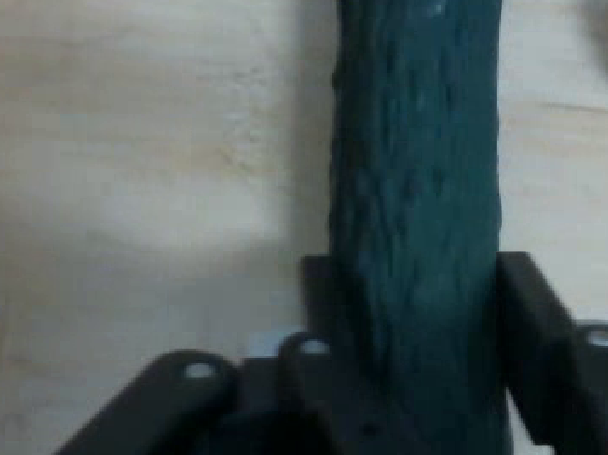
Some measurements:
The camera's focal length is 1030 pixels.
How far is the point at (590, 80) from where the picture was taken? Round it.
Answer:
I'd say 24cm.
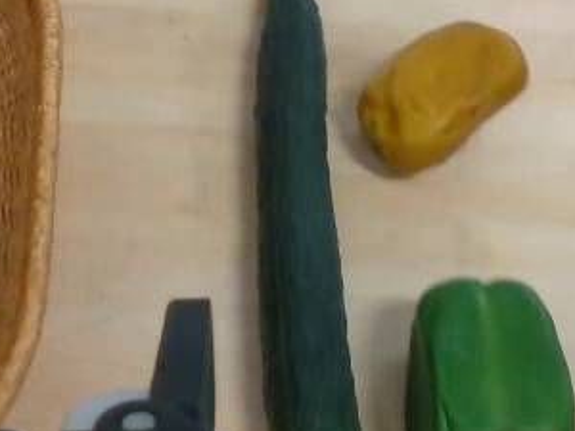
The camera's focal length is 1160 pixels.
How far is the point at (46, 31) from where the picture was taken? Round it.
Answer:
I'd say 50cm.
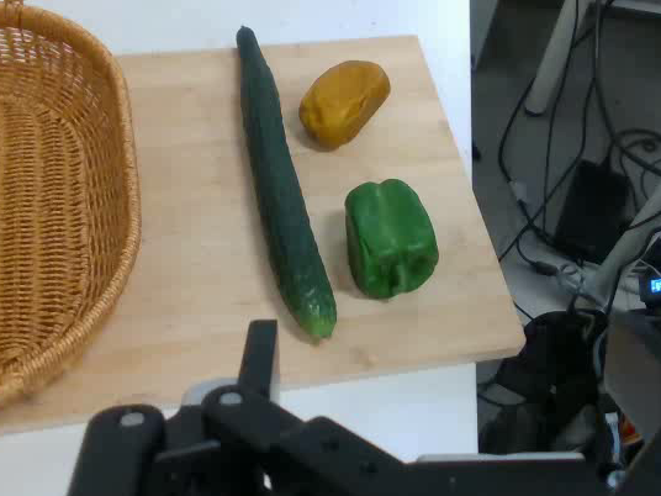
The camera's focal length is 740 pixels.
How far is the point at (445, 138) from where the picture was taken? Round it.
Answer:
I'd say 71cm.
